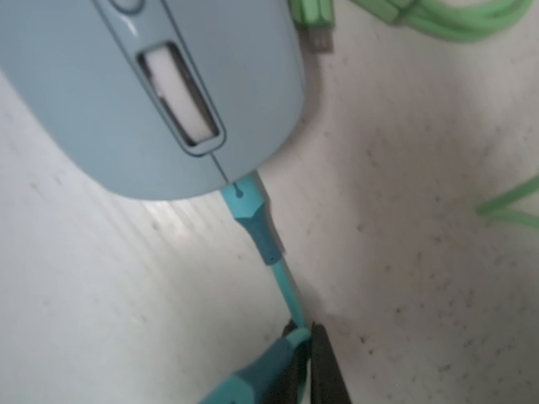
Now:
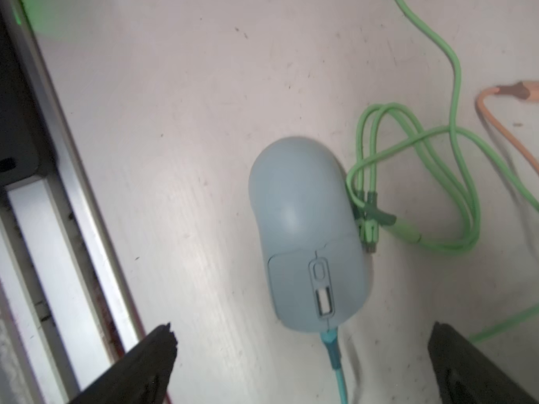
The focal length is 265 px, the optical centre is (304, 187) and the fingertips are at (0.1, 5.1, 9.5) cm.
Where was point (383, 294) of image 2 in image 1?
[362, 139]
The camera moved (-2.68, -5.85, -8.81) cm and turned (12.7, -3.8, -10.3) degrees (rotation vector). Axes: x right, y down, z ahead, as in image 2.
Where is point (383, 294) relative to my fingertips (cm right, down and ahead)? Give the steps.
In image 1: (362, 139)
Lens distortion: small, but non-square pixels can throw off triangulation
Depth ≈ 17.8 cm
Right of the camera ≈ 5.3 cm
Down from the camera ≈ 6.7 cm
From the fingertips = (right, down, depth) - fingertips = (5.3, 6.7, 17.8) - (0.1, 5.1, 9.5) = (5.2, 1.6, 8.3) cm
Is that point where the fingertips would close? no
